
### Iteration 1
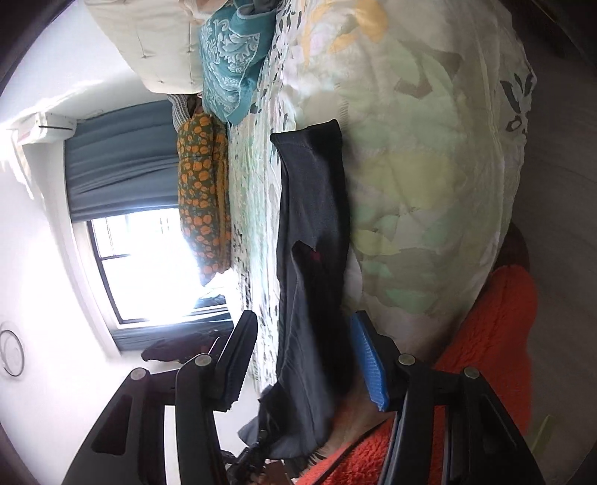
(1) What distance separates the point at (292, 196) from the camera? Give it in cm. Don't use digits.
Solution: twenty-three centimetres
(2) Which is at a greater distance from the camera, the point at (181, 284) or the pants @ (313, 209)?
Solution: the point at (181, 284)
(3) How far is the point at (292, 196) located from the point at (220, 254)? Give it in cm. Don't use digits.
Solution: one hundred fifteen centimetres

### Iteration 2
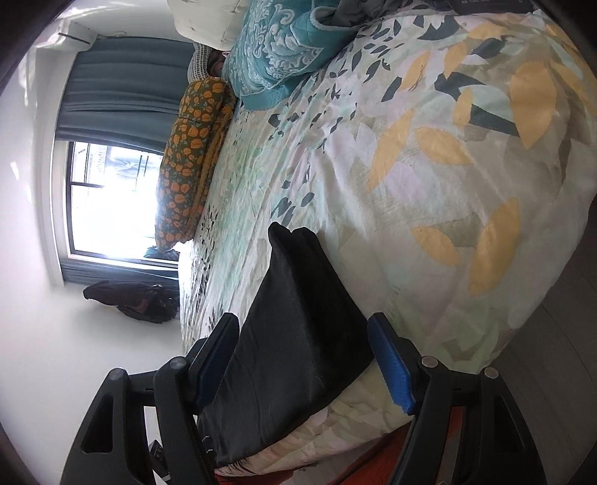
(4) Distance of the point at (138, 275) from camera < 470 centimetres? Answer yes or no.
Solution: yes
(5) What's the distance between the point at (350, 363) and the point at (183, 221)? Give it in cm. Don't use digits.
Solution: one hundred twenty-two centimetres
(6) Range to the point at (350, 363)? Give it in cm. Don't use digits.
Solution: thirteen centimetres
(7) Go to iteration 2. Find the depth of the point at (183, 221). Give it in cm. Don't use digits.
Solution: one hundred twelve centimetres
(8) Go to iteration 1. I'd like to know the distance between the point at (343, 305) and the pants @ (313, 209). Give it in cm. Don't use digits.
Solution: eight centimetres

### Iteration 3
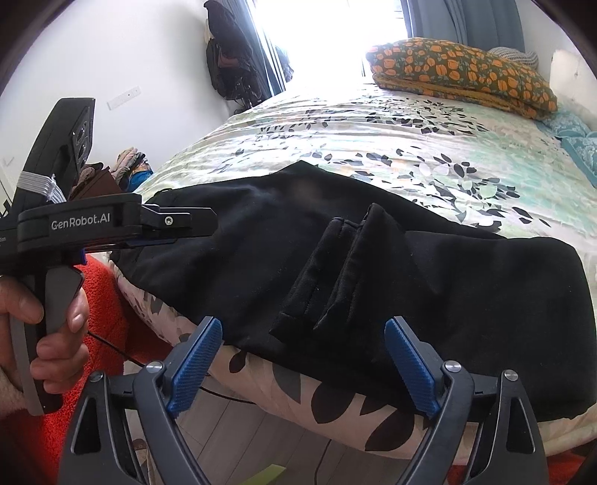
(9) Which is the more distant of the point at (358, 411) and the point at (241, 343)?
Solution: the point at (241, 343)
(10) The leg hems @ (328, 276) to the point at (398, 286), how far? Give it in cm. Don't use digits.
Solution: five centimetres
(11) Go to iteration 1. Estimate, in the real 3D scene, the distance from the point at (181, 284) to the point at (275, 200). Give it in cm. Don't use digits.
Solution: three hundred twenty-seven centimetres
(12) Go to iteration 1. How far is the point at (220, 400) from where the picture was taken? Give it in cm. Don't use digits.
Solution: seven centimetres
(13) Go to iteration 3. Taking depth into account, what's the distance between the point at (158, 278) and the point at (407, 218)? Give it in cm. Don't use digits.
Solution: twenty-seven centimetres
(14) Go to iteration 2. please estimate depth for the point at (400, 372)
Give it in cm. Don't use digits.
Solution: seven centimetres
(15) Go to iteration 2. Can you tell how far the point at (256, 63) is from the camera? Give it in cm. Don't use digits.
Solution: twenty-six centimetres
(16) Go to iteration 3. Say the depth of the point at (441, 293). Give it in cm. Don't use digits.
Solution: fifteen centimetres
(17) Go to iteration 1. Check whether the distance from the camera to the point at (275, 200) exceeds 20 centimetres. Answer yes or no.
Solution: yes
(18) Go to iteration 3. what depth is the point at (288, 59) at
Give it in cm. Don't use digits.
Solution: two hundred thirty-five centimetres
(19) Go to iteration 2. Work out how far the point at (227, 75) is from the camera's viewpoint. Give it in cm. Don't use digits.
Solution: seventy-six centimetres
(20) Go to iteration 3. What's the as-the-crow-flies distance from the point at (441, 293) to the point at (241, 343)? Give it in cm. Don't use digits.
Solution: sixteen centimetres
